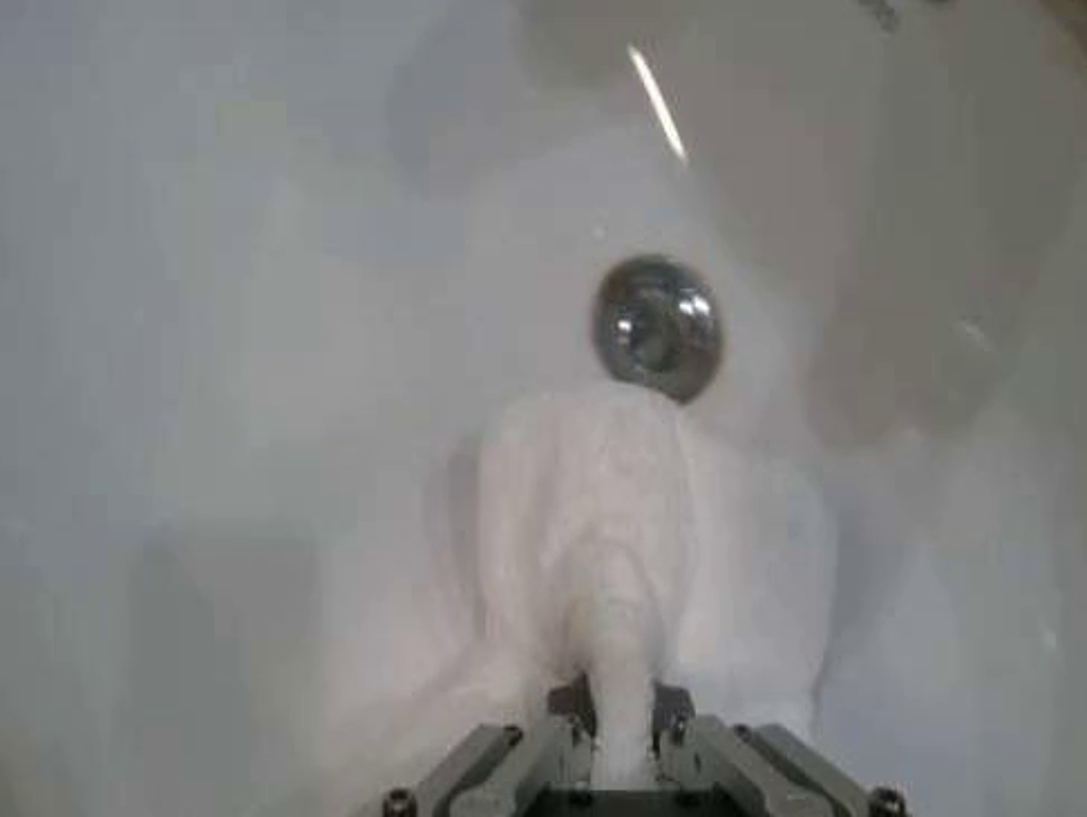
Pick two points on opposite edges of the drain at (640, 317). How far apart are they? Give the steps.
Real span ~ 6.0 cm
Edges: (595, 301), (719, 346)
Span in pixels = sqrt((719 - 595)**2 + (346 - 301)**2) = 132 px
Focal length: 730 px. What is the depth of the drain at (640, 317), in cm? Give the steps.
Distance = focal length * real span / span in pixels = 730 * 6.0 / 132 = 33.2 cm
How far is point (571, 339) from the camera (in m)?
0.34
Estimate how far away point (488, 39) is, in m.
0.34
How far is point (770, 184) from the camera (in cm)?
32.9
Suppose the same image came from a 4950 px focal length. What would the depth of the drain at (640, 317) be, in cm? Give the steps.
Distance = focal length * real span / span in pixels = 4950 * 6.0 / 132 = 225.0 cm
